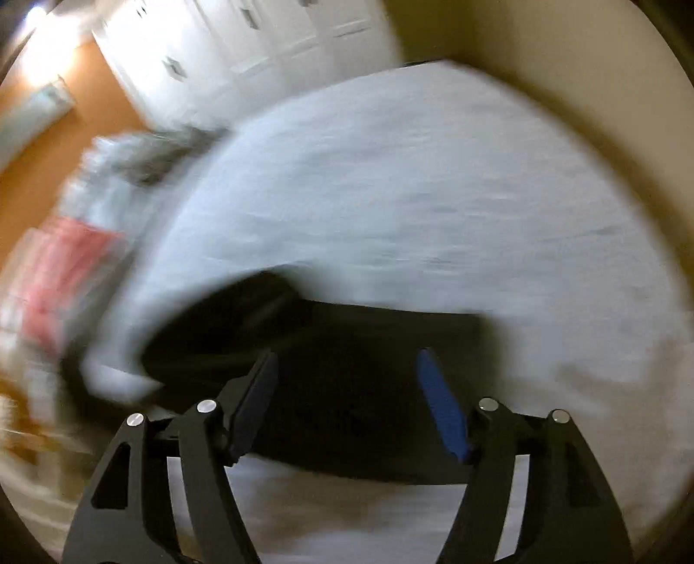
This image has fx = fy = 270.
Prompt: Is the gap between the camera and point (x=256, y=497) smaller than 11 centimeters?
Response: no

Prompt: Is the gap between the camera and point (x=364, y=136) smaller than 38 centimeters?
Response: no

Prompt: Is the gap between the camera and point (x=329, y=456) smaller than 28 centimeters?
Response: yes

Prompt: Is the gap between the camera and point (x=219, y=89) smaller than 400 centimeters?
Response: yes

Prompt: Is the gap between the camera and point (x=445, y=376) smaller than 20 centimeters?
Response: yes

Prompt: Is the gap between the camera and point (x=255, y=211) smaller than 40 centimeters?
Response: no

